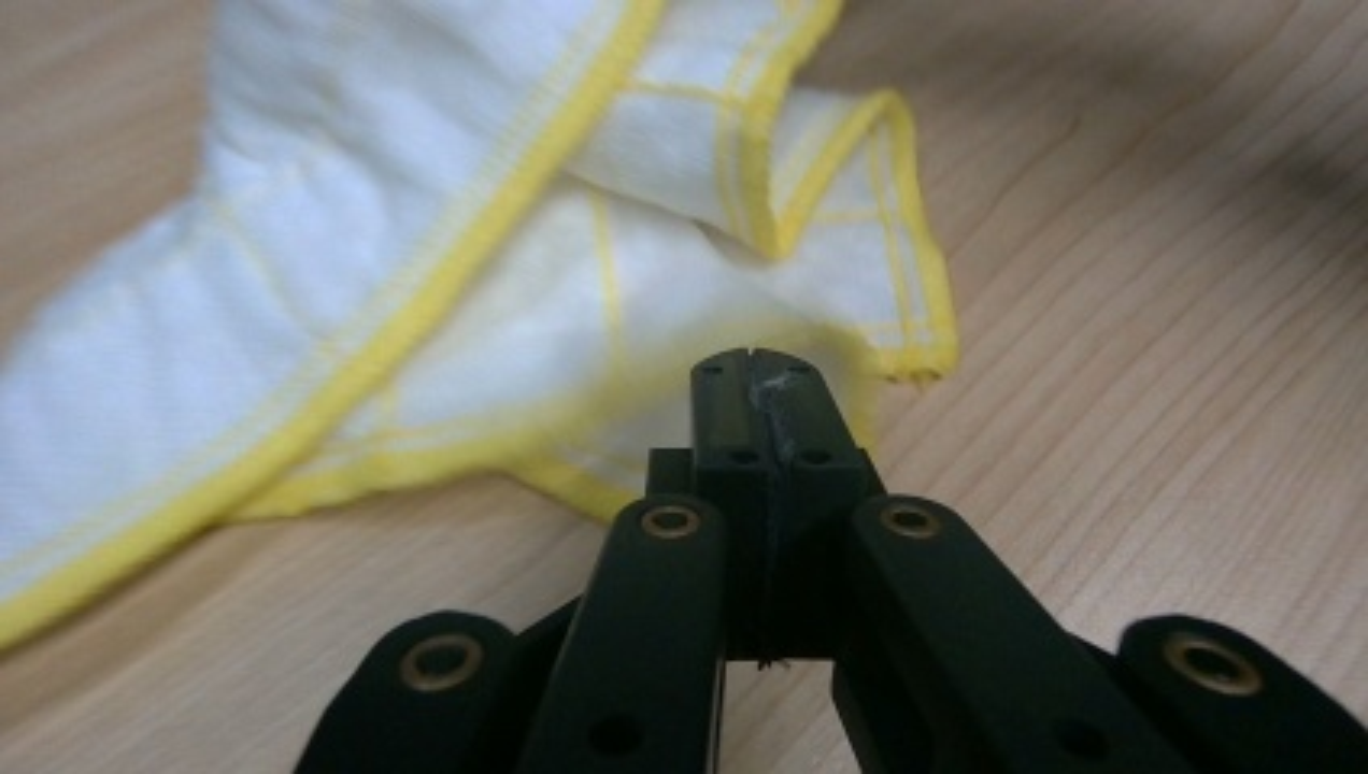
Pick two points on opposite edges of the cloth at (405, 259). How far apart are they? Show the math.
Real size: about 21.3 cm
Edge pixels: (15, 345), (910, 150)
Size in the image = sqrt((910 - 15)^2 + (345 - 150)^2) = 916 px
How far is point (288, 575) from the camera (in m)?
0.13
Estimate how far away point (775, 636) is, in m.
0.08
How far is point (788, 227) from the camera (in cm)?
16.9
